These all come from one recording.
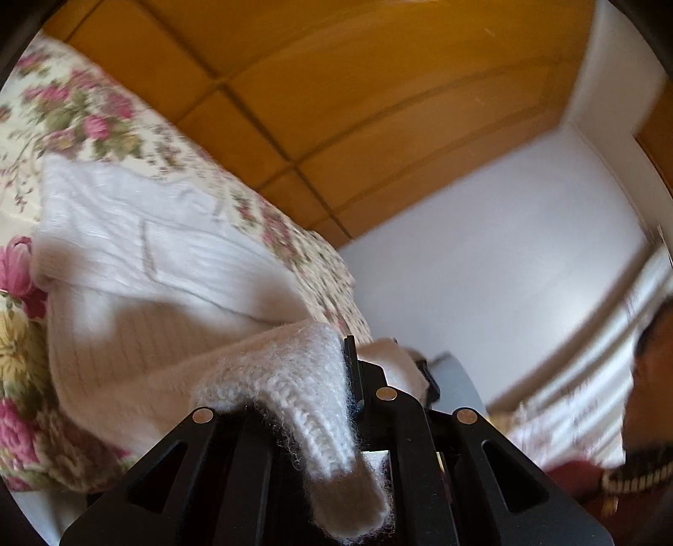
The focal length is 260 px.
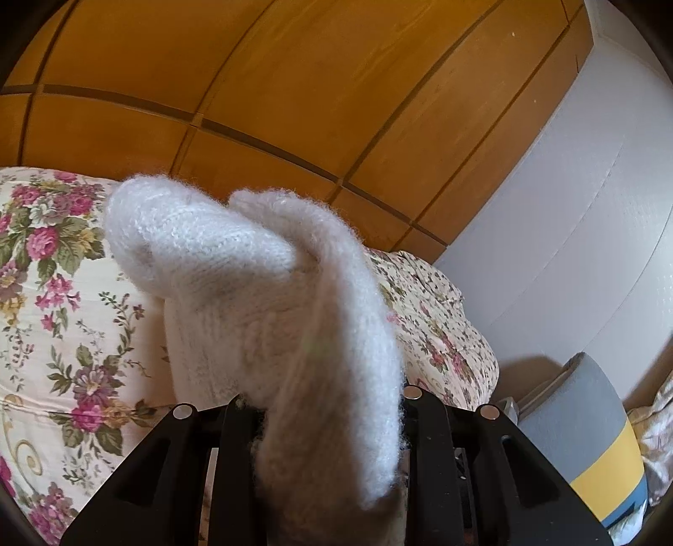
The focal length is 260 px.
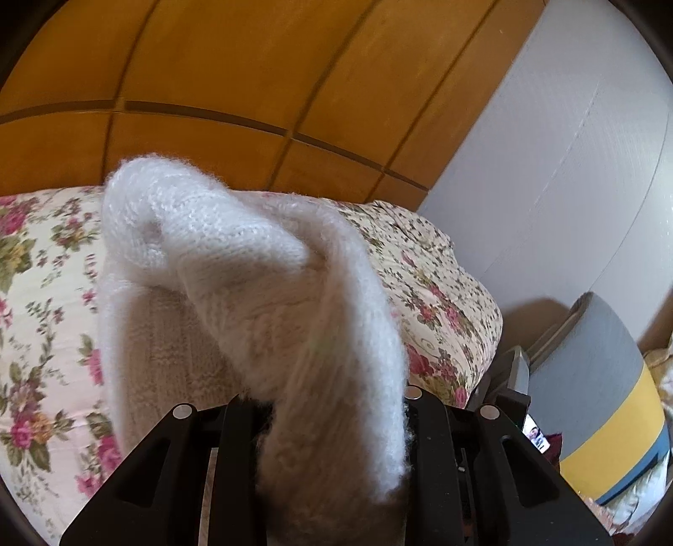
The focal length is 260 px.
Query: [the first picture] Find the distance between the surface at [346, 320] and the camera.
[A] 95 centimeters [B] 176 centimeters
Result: A
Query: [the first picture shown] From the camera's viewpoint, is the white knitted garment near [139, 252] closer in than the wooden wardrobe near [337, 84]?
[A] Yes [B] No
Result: A
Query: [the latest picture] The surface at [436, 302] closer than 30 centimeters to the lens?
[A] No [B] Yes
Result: A
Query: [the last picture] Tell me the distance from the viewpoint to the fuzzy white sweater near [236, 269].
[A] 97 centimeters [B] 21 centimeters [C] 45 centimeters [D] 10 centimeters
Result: D
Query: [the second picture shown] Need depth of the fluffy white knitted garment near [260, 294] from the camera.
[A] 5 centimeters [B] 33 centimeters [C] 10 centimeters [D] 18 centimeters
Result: C
